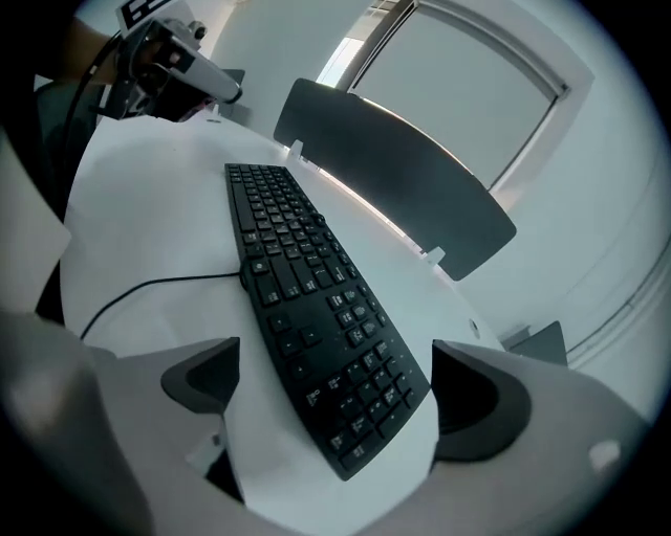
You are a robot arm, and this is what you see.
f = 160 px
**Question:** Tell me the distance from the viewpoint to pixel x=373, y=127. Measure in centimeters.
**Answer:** 32.9 cm

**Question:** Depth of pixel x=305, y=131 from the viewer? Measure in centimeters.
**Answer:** 40.6 cm

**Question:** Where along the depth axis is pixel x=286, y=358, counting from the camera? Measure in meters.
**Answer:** 0.104 m

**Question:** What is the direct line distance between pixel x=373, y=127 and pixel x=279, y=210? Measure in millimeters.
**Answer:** 359 mm

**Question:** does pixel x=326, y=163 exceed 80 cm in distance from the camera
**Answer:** no

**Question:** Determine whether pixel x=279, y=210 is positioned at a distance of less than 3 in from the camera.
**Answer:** no

